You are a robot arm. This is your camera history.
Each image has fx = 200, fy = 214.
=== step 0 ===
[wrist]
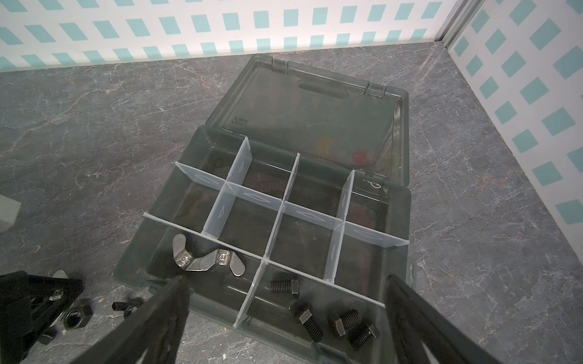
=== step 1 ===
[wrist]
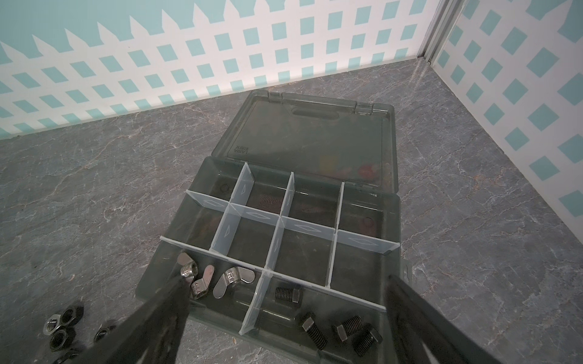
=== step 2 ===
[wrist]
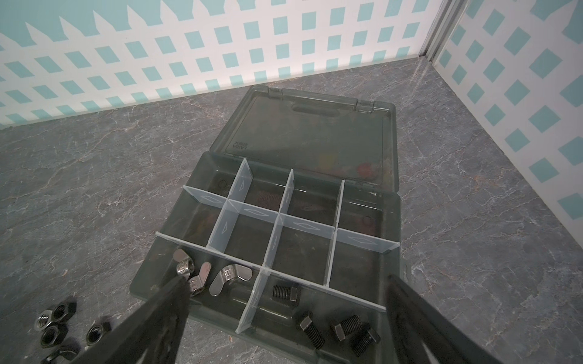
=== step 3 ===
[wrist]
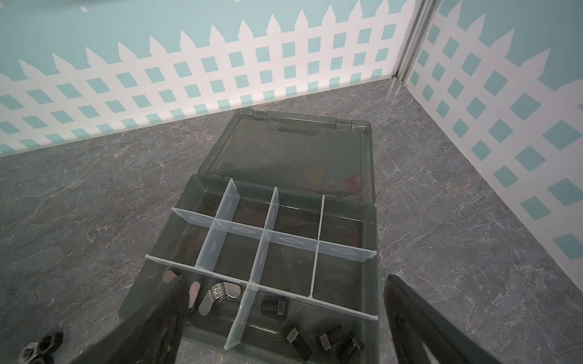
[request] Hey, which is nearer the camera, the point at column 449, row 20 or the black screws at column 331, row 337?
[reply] black screws at column 331, row 337
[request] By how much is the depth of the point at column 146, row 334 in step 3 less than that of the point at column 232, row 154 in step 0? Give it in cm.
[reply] 25.7
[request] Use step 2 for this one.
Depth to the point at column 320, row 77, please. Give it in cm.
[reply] 47.6
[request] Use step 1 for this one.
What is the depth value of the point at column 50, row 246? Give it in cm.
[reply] 33.8
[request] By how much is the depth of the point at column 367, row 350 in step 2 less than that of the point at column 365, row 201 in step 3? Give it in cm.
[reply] 10.6
